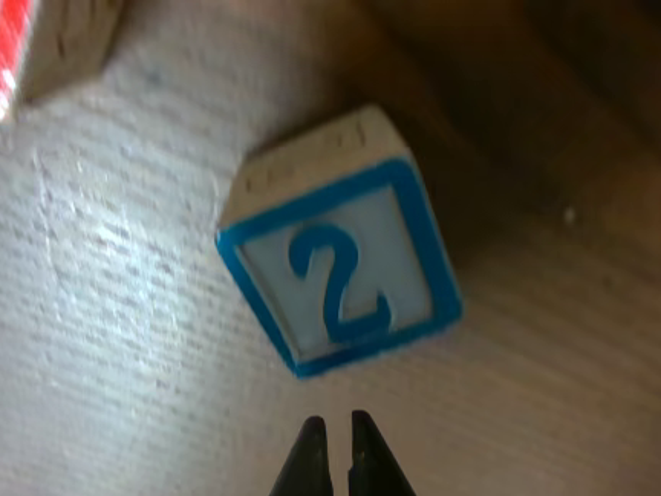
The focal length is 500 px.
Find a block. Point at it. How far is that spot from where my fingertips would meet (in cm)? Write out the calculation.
Where the fingertips would meet: at (321, 455), depth ~ 9.5 cm
Block: at (329, 242), depth ~ 6.9 cm
Forward = object depth - fingertip depth = 6.9 - 9.5 = -2.6 cm
Right of the fingertips ~ 0.1 cm
Down from the fingertips ~ -3.9 cm
Total distance = sqrt(forward**2 + right**2 + down**2) = sqrt((-2.6)**2 + 0.1**2 + (-3.9)**2) = 4.7 cm
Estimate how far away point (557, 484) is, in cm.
14.3
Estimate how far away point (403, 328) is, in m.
0.077
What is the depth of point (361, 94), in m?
0.088
